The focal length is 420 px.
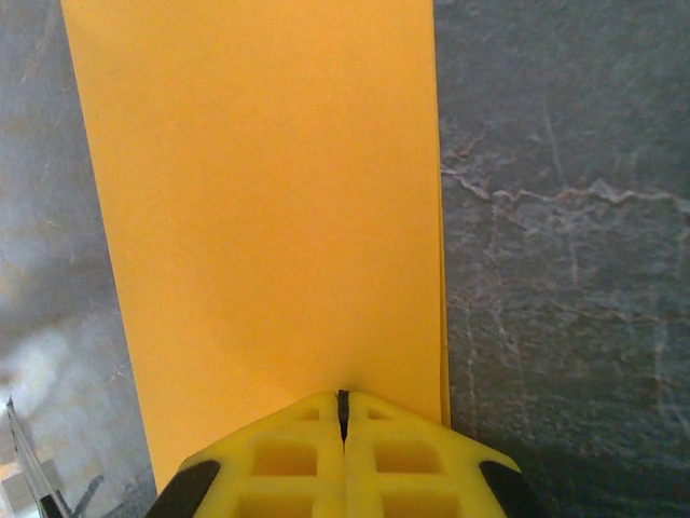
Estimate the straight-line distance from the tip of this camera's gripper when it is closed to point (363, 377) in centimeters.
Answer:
1.2

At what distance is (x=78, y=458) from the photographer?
323mm

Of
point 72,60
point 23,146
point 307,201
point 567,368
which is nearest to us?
point 567,368

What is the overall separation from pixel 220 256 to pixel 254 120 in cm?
4.0

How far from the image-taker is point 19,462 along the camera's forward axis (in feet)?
1.887

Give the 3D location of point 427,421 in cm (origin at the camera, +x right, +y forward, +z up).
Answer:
(1.4, 7.6, -3.0)

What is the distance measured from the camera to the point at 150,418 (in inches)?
7.26

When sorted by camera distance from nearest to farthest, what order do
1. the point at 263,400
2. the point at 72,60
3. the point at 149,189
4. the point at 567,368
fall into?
the point at 567,368 → the point at 263,400 → the point at 149,189 → the point at 72,60

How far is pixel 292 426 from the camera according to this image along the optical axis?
0.243 ft

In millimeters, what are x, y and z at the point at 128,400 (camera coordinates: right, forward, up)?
(-109, 207, -72)

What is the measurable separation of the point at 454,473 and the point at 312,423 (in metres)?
0.026

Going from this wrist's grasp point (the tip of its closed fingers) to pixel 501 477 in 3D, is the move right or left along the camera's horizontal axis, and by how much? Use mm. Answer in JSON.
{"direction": "right", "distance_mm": 21}

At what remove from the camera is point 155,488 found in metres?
0.204

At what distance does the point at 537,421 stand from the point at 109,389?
0.232 metres

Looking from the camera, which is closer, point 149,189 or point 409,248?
point 409,248

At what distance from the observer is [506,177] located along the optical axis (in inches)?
2.42

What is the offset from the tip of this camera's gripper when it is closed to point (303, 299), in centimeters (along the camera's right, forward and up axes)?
(-1.1, 0.0, 2.5)

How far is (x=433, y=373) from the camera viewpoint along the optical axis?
7.6 centimetres

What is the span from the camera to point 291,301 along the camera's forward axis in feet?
0.316

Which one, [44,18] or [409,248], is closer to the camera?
[409,248]

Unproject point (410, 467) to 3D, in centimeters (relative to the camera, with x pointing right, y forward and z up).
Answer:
(1.1, 7.3, -3.7)

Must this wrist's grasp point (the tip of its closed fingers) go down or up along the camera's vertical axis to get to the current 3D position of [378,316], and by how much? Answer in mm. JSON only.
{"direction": "up", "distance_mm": 23}

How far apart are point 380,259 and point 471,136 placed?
2.7 centimetres

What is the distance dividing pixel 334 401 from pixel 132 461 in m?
0.197

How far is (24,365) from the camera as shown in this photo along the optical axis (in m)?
0.423

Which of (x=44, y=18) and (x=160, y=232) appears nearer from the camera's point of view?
(x=160, y=232)
